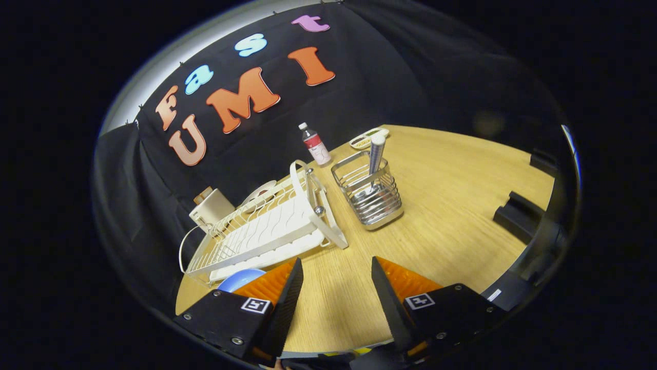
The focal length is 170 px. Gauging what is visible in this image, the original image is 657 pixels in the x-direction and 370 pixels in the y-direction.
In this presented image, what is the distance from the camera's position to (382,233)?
233mm

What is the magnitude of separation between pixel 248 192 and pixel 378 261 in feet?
3.011

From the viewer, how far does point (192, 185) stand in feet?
2.600

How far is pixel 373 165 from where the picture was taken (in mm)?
186

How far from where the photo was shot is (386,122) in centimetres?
78.8

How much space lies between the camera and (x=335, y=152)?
2.337ft

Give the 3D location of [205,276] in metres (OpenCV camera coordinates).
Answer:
(-0.369, 0.279, 0.311)

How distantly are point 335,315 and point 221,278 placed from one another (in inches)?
11.61

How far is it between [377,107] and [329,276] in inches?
33.77

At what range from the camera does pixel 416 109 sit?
735 millimetres

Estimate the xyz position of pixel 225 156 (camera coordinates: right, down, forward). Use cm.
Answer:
(-58.8, -21.5, 75.3)

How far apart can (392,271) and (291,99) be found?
840 mm

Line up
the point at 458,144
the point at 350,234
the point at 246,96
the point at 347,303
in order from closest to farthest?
the point at 347,303
the point at 350,234
the point at 458,144
the point at 246,96

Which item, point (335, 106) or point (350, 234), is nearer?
point (350, 234)

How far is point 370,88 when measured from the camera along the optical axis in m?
0.685

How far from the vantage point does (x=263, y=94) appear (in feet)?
2.076

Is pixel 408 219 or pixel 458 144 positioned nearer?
pixel 408 219
